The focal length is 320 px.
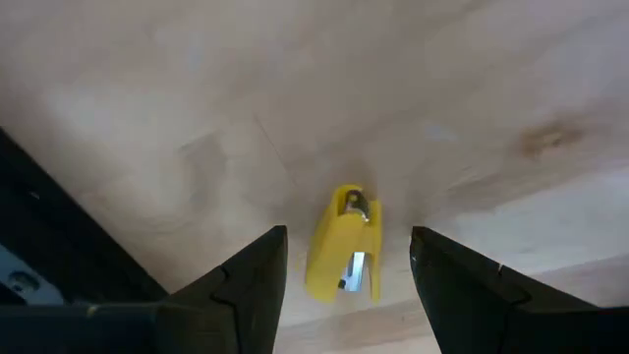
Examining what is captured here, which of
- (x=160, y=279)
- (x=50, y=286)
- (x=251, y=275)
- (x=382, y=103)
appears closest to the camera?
(x=251, y=275)

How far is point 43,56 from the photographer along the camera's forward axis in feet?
0.324

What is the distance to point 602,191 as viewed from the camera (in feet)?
0.313

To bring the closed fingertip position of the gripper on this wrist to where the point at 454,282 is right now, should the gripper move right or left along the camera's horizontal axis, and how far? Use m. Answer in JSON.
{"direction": "right", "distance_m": 0.023}

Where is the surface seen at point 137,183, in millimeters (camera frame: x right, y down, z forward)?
(-69, 1, 121)

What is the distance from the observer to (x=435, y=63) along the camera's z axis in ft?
0.273

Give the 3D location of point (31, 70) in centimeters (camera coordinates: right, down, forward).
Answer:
(-9.2, -3.6, 10.2)

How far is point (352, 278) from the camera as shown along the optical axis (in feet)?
0.369

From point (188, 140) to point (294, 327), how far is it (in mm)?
105

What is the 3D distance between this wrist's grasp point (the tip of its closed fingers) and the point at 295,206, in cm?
2.2

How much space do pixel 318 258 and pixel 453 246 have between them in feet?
0.133

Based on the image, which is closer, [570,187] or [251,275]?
[251,275]

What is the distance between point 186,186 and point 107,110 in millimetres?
36

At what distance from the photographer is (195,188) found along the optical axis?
12.0 cm

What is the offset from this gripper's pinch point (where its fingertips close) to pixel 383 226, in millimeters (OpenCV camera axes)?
(14, -2, 6)

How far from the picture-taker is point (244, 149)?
0.107 meters

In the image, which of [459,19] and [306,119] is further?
[306,119]

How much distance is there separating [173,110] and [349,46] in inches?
2.35

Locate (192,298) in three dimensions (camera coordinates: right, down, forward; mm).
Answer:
(-24, 22, 60)

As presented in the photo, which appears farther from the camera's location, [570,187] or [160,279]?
[160,279]

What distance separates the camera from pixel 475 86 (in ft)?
0.278

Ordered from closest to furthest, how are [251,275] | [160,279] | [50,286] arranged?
[251,275] < [50,286] < [160,279]

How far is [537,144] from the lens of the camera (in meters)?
0.091

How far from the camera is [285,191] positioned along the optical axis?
0.114 meters

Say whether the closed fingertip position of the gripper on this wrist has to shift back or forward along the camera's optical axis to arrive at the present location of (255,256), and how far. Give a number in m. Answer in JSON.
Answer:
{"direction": "back", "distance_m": 0.029}

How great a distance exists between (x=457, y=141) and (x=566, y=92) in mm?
29
